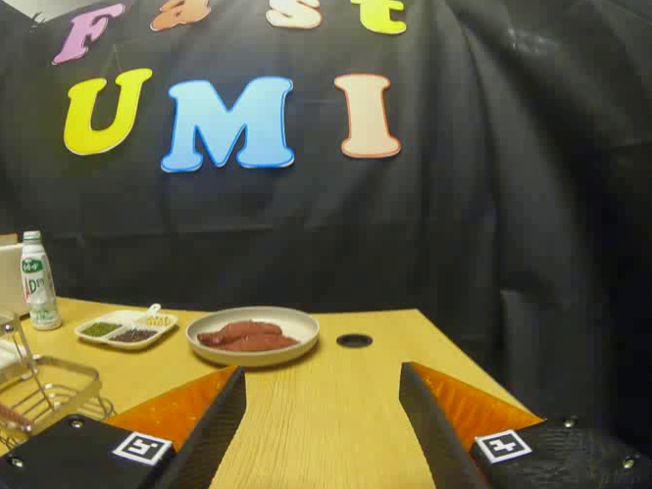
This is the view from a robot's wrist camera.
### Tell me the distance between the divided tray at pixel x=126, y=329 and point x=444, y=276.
~0.740 m

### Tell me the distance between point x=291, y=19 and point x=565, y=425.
~1.152 m

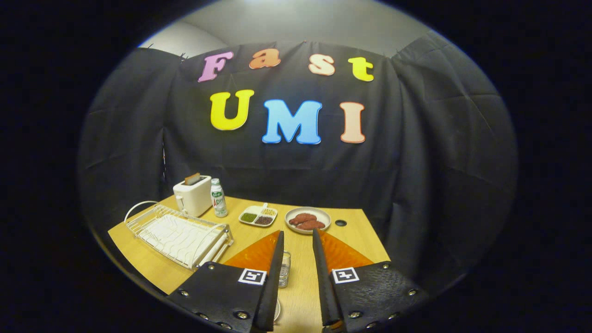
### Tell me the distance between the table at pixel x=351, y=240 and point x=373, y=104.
~0.912 m

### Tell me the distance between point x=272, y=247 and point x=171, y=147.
~1.229 m

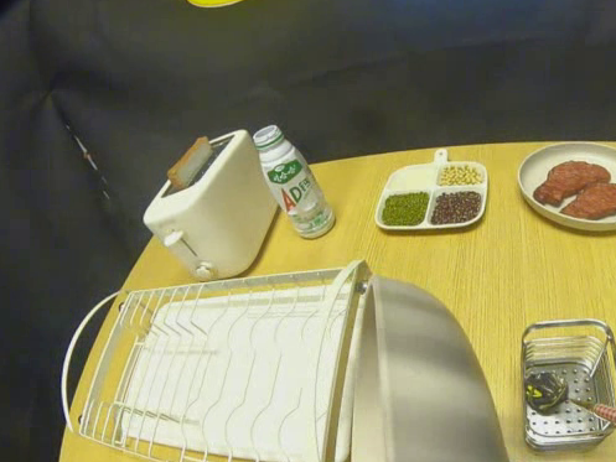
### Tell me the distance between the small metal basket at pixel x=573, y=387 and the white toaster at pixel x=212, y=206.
~0.503 m

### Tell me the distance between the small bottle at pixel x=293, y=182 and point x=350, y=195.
~0.153 m

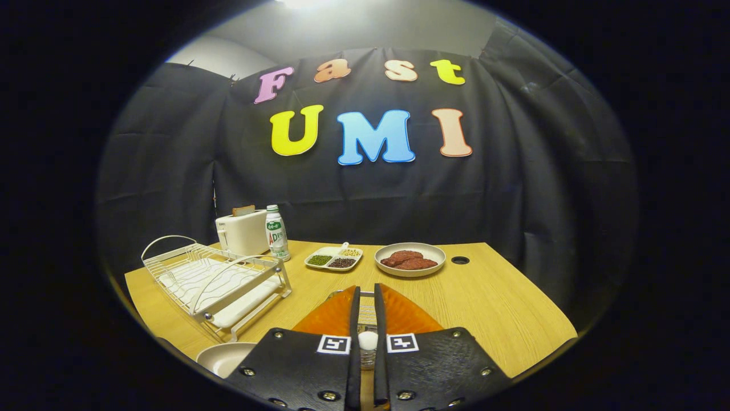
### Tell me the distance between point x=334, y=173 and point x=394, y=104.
~0.490 m

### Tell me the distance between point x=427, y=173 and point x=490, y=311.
~0.691 m

